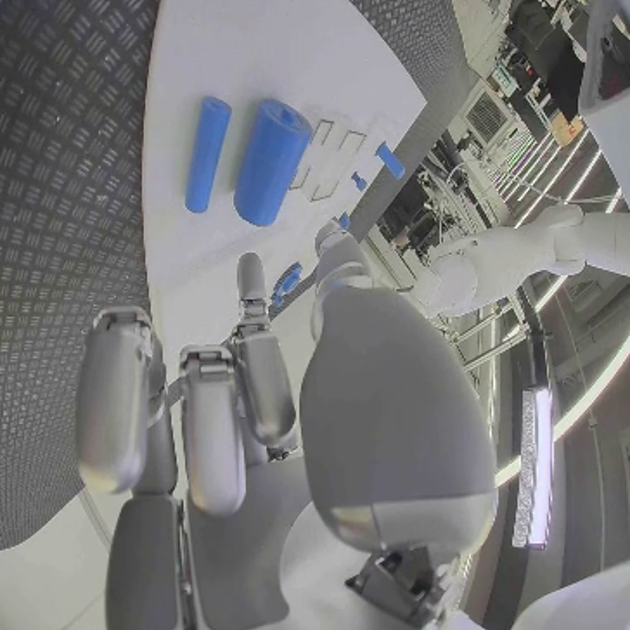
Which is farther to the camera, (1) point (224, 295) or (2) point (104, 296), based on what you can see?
(1) point (224, 295)

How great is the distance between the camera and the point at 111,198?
0.270ft

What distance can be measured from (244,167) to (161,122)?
55 mm

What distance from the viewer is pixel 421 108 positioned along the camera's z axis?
0.936 ft

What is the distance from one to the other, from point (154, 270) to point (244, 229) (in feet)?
0.270

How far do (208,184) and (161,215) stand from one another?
3.6 centimetres

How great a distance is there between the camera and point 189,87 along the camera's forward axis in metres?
0.075

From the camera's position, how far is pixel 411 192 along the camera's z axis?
66.37 inches

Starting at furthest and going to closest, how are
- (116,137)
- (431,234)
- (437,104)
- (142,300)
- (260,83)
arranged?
(431,234)
(437,104)
(142,300)
(260,83)
(116,137)

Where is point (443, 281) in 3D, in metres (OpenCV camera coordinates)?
(0.228, -0.048, 0.377)

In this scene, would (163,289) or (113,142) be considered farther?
(163,289)

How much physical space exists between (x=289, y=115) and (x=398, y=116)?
22.3 cm

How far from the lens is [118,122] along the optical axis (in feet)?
0.205

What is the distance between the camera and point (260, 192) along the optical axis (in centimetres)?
13.1

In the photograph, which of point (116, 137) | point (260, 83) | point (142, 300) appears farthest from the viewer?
point (142, 300)

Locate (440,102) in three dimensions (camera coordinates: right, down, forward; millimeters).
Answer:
(239, -319, 336)

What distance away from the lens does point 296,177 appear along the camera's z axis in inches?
6.91

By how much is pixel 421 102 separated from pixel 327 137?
0.230 m

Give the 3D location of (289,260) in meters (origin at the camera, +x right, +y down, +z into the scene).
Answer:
(-0.038, -0.067, 0.354)

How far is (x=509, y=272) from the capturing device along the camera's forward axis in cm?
35.1

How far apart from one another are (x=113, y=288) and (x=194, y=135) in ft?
0.311

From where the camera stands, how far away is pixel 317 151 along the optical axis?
6.64 inches

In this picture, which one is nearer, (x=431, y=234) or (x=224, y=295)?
(x=224, y=295)
